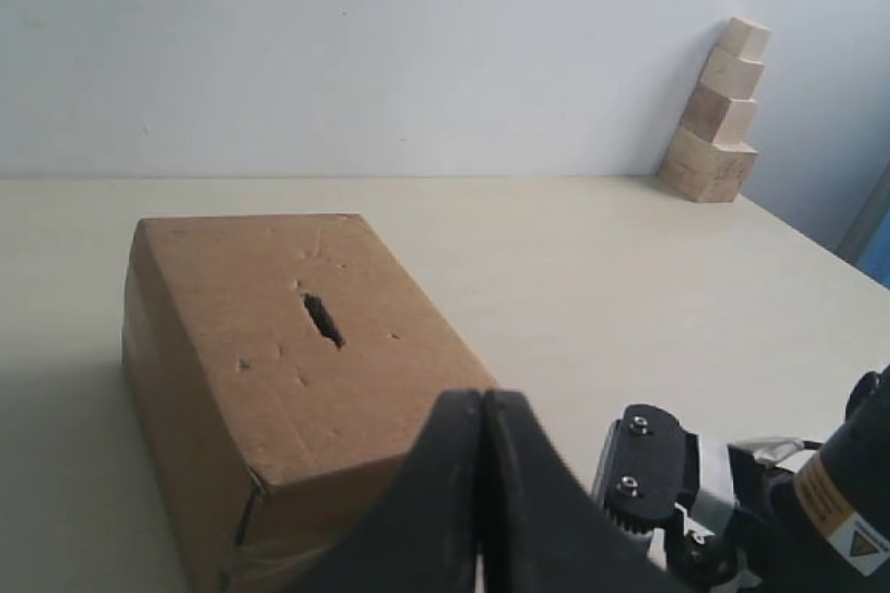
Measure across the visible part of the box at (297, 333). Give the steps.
Physical span ≈ 16.2 cm
Endpoints: (152, 453), (392, 256)
Span in the image = √((392 − 152)² + (453 − 256)²) = 310 px
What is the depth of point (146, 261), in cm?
38.9
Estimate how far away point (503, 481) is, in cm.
8.8
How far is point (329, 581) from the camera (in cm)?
6.7
